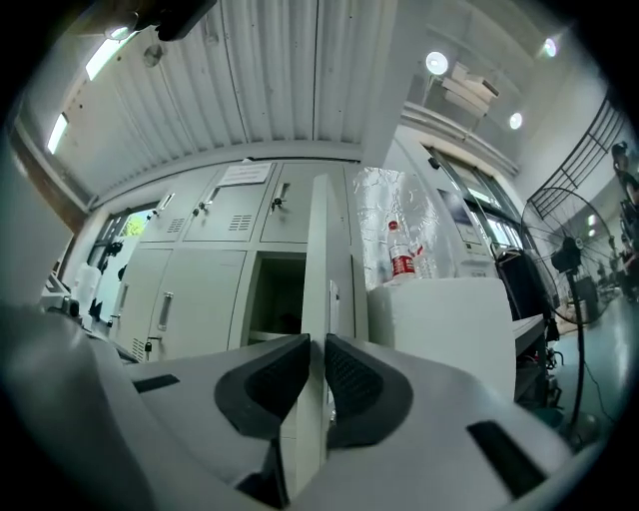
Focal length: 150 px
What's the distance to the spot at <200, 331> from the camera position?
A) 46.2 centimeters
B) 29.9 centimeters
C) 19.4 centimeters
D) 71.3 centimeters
B
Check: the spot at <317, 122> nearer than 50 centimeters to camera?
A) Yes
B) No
B
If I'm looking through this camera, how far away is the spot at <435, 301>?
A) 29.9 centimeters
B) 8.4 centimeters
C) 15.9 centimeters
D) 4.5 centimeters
A
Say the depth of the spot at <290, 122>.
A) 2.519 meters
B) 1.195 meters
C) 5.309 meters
B
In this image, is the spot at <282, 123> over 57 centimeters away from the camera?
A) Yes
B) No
A
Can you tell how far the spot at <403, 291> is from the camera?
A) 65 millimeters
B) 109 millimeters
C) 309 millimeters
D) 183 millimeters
C
